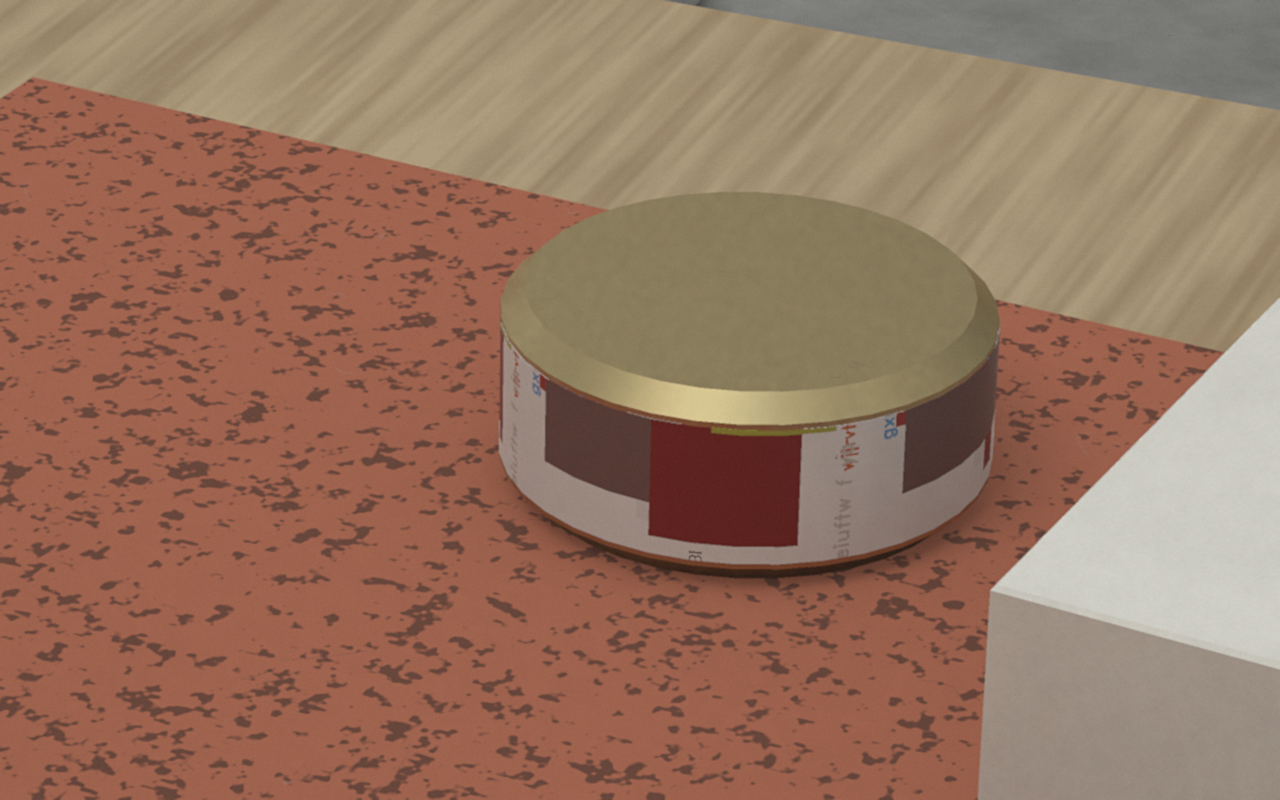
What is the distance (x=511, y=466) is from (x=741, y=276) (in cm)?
5.1

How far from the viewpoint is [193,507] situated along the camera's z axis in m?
0.91

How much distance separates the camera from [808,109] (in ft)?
3.51

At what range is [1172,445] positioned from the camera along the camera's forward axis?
0.84 metres

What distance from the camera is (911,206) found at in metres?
1.03

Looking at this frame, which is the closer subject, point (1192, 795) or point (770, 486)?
point (1192, 795)

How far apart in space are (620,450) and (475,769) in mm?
72

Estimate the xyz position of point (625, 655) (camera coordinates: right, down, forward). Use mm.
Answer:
(-2, 41, 873)

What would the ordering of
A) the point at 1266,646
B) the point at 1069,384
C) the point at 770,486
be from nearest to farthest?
the point at 1266,646
the point at 770,486
the point at 1069,384

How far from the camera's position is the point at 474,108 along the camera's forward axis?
3.499 feet

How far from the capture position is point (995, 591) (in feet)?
2.62

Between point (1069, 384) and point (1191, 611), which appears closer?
point (1191, 611)

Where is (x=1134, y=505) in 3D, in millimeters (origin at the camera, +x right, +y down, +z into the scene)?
(76, 16, 822)

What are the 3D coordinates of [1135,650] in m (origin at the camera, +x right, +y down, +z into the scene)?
(0.073, 0.037, 0.791)

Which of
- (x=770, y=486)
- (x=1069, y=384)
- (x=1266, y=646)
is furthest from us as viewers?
(x=1069, y=384)

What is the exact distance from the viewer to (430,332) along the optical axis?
975 mm

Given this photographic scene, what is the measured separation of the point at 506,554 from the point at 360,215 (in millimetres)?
134

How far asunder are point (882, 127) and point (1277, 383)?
21.6cm

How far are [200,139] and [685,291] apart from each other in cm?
16.7

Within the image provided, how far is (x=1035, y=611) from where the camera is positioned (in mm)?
797

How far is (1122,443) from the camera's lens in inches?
37.09

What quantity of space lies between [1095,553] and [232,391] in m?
0.20
